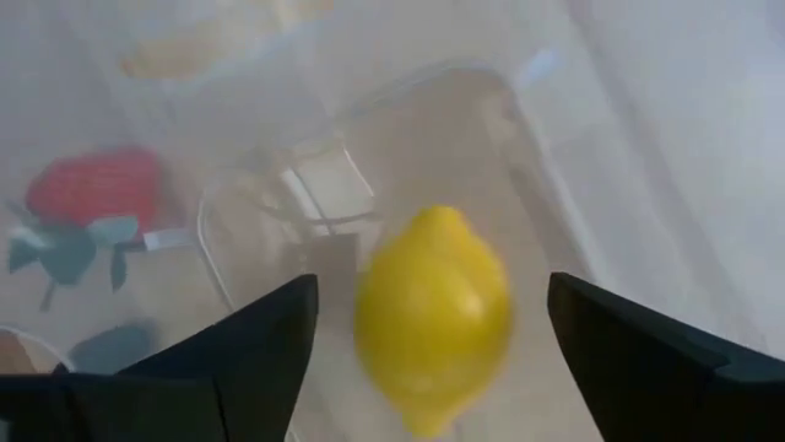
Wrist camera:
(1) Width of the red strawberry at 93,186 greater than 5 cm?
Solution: no
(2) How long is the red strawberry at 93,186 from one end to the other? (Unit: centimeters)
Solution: 4.3 cm
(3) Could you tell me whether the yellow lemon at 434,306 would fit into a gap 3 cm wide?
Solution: no
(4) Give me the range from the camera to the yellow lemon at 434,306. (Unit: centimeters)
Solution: 10.8 cm
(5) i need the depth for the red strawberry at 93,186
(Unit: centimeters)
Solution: 13.8 cm
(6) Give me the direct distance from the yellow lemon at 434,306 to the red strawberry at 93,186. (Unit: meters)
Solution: 0.126 m
